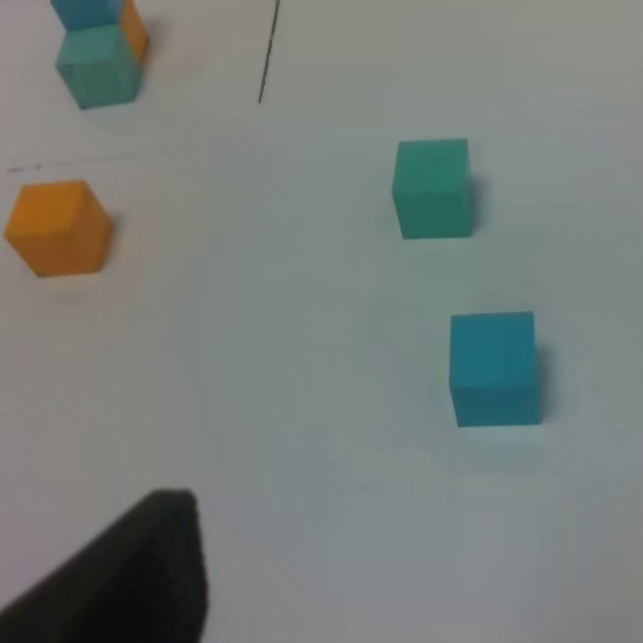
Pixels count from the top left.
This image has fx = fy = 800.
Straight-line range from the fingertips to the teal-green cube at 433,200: 12.7 in.
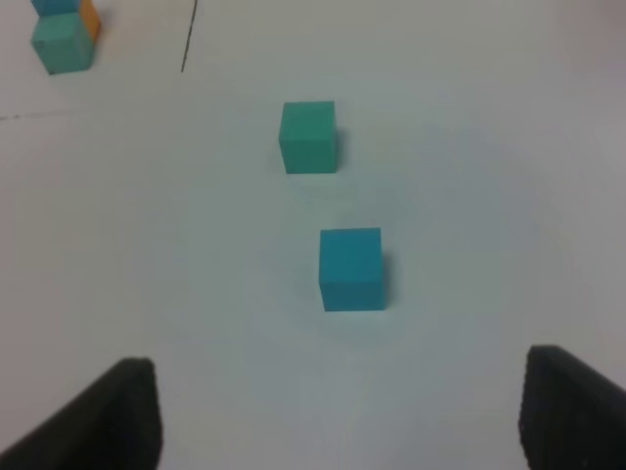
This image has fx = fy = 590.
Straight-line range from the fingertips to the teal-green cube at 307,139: 12.6 in.
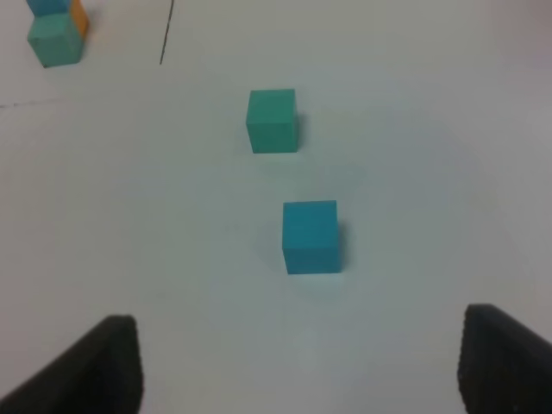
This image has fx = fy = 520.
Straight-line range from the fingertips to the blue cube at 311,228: 9.3 in.
